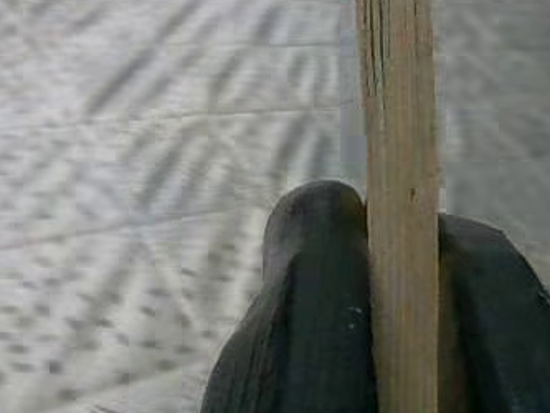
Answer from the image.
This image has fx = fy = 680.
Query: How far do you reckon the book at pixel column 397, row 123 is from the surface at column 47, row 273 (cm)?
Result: 34.0
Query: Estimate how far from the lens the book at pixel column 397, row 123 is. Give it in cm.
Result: 6.9
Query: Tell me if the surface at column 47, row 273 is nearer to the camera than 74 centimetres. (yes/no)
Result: yes
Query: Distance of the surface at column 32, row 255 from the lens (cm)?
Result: 38.4
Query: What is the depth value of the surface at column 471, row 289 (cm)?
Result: 6.5
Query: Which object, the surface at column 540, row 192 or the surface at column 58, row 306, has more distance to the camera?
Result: surface at column 540, row 192
